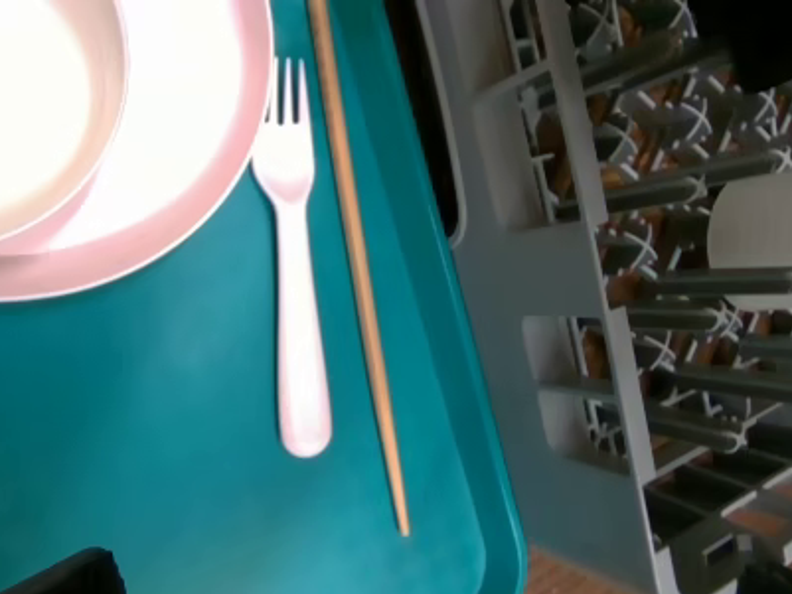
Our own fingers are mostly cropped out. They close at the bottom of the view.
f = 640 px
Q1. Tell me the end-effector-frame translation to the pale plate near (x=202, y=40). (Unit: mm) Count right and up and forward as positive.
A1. [-86, +74, +198]

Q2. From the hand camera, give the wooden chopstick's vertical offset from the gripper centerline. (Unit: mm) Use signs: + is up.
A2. +38

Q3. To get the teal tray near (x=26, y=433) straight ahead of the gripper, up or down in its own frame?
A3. down

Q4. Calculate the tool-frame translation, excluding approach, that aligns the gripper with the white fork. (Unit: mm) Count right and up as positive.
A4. [-58, +36]

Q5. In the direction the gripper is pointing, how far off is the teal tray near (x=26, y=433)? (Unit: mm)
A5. 125

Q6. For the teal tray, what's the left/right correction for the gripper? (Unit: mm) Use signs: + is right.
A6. -146

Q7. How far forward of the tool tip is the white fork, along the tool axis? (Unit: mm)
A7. 197

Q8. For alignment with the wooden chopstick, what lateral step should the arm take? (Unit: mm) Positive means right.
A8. -40

